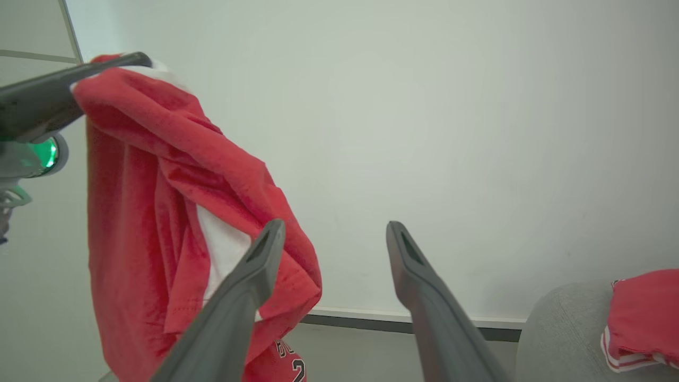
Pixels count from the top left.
the spot at (410,348) z-depth: 72.1 cm
the spot at (576,152) z-depth: 49.6 cm
the spot at (520,227) z-depth: 57.8 cm
